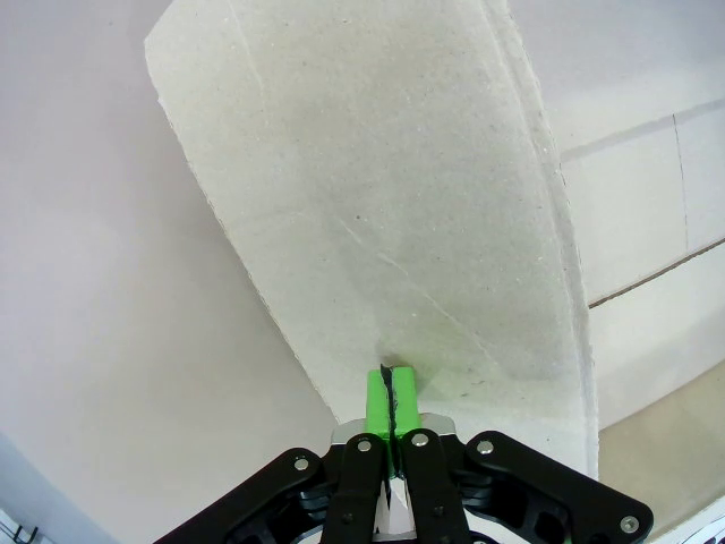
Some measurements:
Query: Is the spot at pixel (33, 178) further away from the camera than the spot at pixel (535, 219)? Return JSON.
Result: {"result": true}
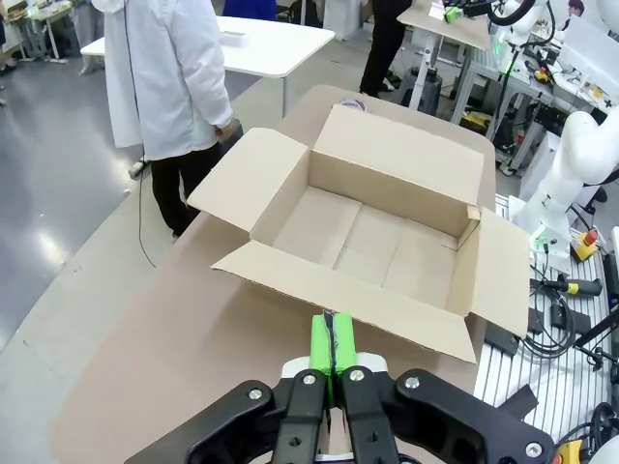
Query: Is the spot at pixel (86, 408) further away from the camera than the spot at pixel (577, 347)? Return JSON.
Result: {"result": false}
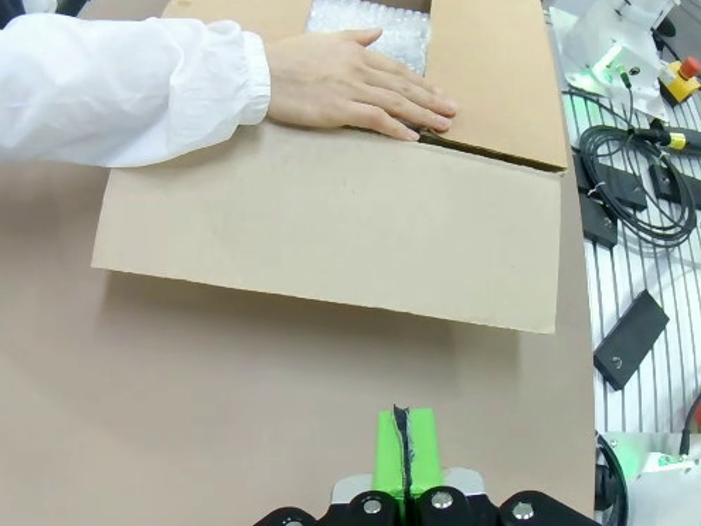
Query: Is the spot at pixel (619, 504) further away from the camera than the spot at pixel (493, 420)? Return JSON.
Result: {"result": true}
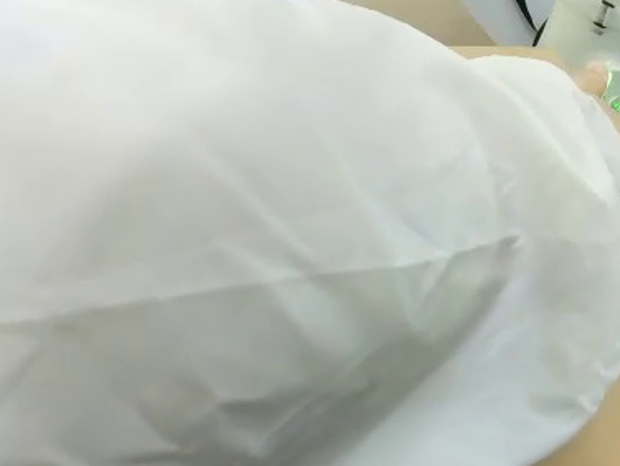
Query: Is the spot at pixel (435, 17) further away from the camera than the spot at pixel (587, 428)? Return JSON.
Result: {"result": true}
